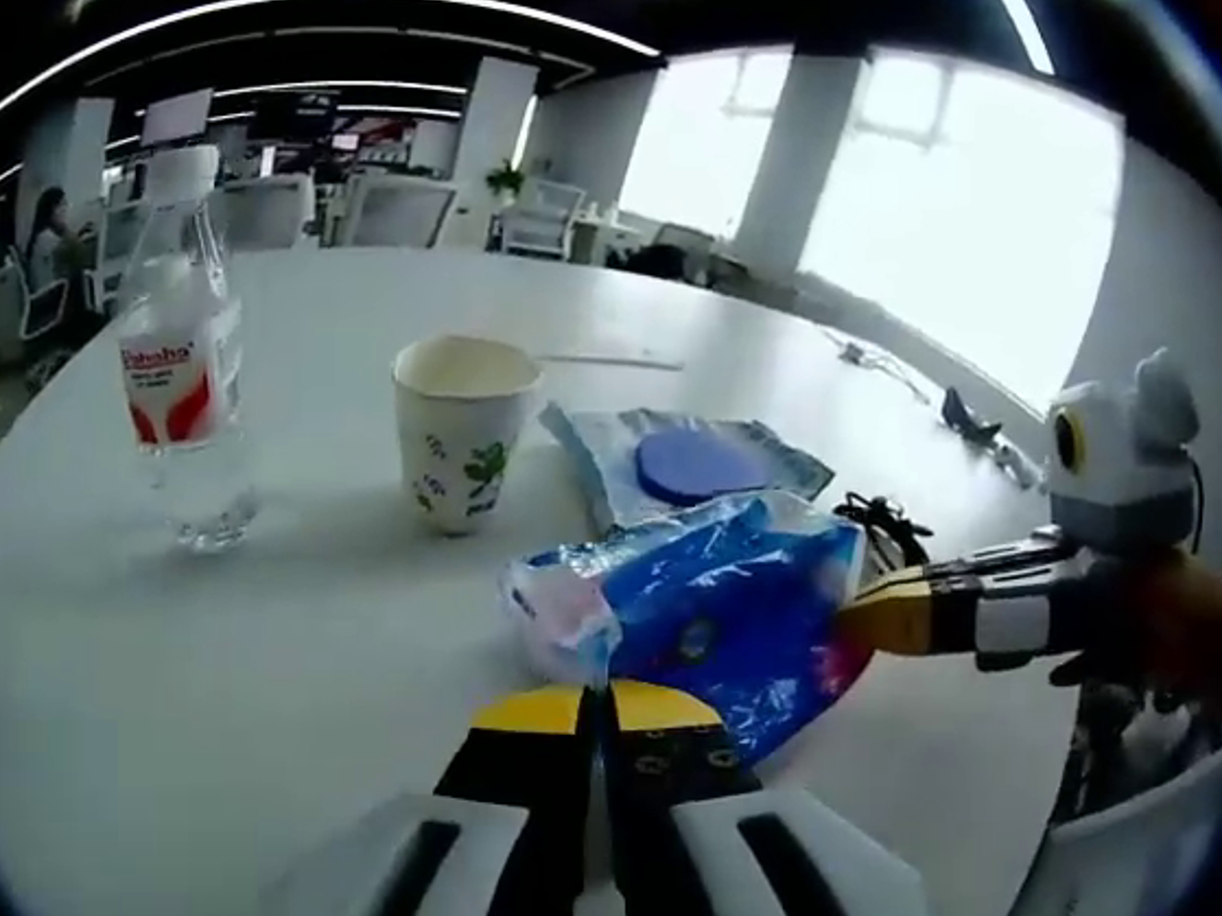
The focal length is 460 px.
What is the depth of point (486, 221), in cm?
264.2
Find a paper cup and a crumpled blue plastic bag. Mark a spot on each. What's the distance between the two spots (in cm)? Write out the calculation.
Paper cup: at (453, 429), depth: about 18.2 cm
Crumpled blue plastic bag: at (713, 621), depth: about 14.5 cm
Gap across the image: about 11.7 cm
Depth gap = 18.2 - 14.5 = 3.7 cm
Total distance = sqrt(gap across the image^2 + depth gap^2) = sqrt(11.7^2 + 3.7^2) = 12.3 cm
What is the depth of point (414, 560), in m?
0.206
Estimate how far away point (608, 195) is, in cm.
399.7
